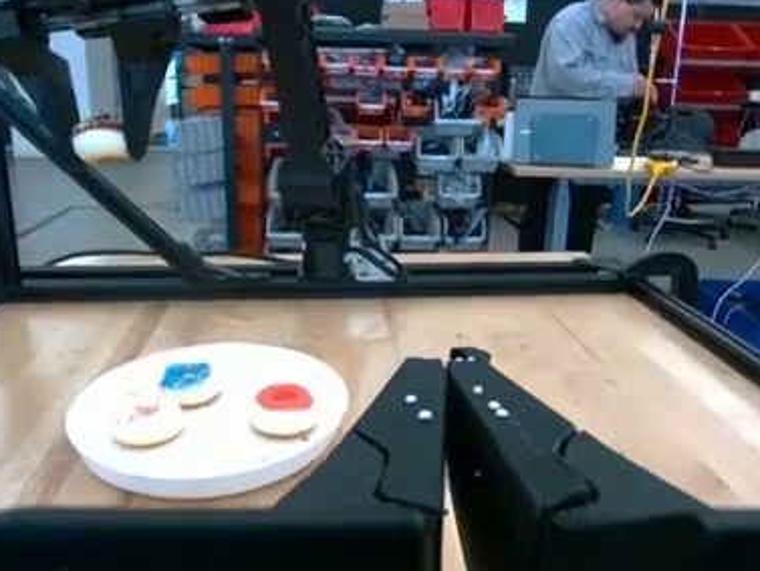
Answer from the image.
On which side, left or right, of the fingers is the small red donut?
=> left
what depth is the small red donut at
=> 46.7 centimetres
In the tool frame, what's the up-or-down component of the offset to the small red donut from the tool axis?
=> down by 20.0 centimetres
